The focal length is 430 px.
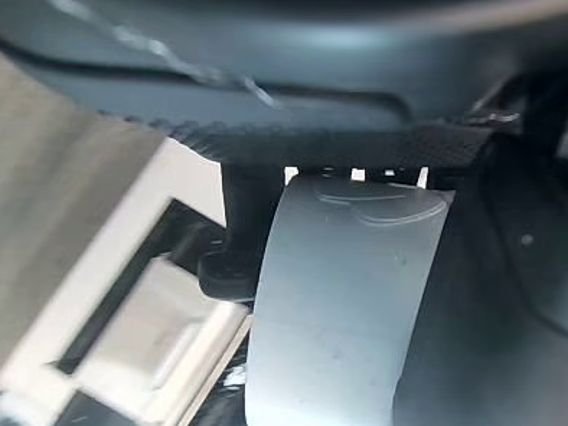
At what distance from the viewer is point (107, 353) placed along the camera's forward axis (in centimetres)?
95.1

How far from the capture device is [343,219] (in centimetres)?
9.6

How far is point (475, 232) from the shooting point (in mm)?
51

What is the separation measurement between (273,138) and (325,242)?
0.024 meters

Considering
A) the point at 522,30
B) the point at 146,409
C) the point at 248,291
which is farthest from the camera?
the point at 146,409

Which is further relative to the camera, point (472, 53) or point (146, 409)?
point (146, 409)

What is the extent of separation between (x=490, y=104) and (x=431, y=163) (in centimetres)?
3.6

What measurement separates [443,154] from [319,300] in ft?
0.126

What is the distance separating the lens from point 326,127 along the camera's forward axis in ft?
0.193

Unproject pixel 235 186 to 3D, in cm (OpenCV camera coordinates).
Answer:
(-1.4, -0.7, 13.4)

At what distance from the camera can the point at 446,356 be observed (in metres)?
0.056

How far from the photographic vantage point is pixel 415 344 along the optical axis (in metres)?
0.067

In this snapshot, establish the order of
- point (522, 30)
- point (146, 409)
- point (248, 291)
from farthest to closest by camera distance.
point (146, 409) > point (248, 291) > point (522, 30)

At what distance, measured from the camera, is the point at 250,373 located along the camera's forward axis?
0.305 ft

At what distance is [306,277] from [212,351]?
2.872 ft

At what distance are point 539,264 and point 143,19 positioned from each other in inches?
1.88

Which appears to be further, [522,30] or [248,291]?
[248,291]

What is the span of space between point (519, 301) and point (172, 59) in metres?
0.047

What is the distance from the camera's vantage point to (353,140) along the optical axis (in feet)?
0.271

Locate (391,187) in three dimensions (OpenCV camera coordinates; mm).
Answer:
(26, -6, 103)

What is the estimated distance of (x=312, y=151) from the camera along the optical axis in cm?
9.1

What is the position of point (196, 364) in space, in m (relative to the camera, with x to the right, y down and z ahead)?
(-0.180, 0.319, 0.906)

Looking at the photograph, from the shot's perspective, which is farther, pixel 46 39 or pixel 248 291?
pixel 248 291
